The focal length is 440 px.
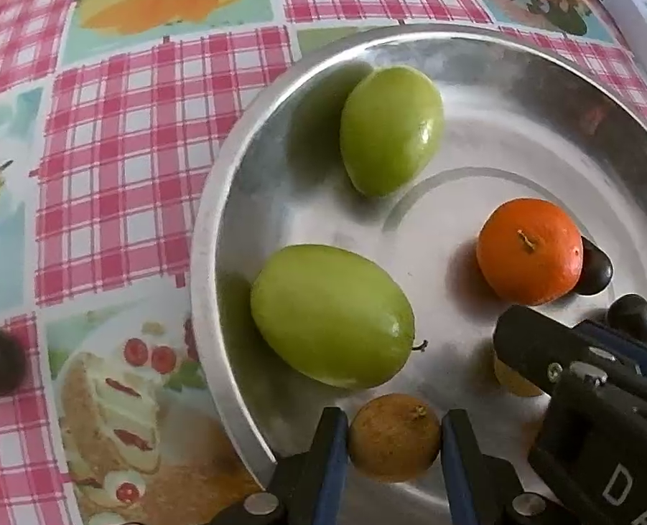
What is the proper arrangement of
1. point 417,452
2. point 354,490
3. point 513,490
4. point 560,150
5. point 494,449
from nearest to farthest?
1. point 513,490
2. point 417,452
3. point 354,490
4. point 494,449
5. point 560,150

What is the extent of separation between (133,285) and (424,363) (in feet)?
0.359

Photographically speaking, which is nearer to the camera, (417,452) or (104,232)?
(417,452)

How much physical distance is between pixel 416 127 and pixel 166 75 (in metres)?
0.120

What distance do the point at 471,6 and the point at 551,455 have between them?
0.261m

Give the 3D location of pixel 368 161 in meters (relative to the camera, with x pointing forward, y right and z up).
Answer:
(0.155, 0.015, 0.036)

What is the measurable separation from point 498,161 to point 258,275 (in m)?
0.125

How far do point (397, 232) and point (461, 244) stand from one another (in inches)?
1.06

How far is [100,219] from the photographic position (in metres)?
0.158

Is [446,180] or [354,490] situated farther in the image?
[446,180]

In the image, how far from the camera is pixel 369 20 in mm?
211

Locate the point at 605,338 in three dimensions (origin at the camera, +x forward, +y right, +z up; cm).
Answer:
(12.2, 9.2, -2.4)

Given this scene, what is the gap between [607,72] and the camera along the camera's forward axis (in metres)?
0.232

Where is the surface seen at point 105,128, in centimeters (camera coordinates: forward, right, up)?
(17.2, -9.7, 6.0)

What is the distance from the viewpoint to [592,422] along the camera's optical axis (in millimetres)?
55

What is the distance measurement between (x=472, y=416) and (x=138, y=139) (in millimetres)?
173

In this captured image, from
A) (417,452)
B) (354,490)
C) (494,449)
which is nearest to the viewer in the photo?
(417,452)

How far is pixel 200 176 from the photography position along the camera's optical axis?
0.553ft

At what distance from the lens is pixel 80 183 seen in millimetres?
162

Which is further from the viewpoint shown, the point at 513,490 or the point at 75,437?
the point at 75,437

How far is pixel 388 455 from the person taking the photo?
0.331 ft

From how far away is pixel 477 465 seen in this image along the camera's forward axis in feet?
0.268

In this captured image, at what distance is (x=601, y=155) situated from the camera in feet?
0.614
